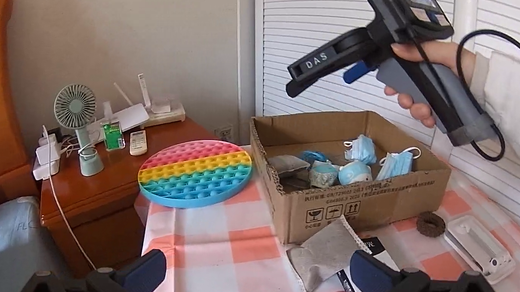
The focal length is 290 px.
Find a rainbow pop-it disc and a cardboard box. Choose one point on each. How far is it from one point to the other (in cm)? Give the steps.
Rainbow pop-it disc: at (194, 174), depth ≈ 45.7 cm
Cardboard box: at (370, 205), depth ≈ 33.1 cm
Offset in the image plane ≈ 24.6 cm
Depth offset = 45.7 − 33.1 = 12.6 cm
Distance = √(offset in the image plane² + depth offset²) = √(24.6² + 12.6²) = 27.6 cm
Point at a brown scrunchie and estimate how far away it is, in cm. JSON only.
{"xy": [430, 224], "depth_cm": 36.0}
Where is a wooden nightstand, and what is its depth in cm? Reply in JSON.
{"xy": [96, 203], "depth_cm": 52.3}
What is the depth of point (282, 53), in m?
0.921
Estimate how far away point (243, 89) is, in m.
1.101
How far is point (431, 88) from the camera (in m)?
0.204
